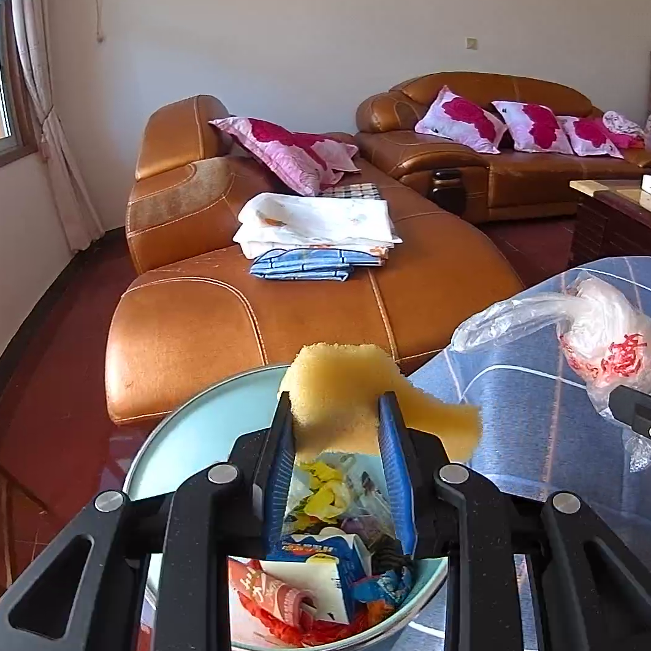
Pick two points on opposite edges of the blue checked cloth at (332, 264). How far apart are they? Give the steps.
Actual span ≈ 28.5 cm
Endpoints: (252, 263), (379, 265)
Span in pixels = sqrt((379 - 252)^2 + (265 - 263)^2) = 127 px
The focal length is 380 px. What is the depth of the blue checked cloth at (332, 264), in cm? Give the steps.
Depth = focal length * actual span / span in pixels = 380 * 28.5 / 127 = 85.3 cm
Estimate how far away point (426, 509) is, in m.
0.070
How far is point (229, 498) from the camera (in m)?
0.071
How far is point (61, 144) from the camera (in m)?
1.667
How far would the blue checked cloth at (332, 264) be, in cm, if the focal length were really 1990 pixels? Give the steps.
Depth = focal length * actual span / span in pixels = 1990 * 28.5 / 127 = 446.6 cm
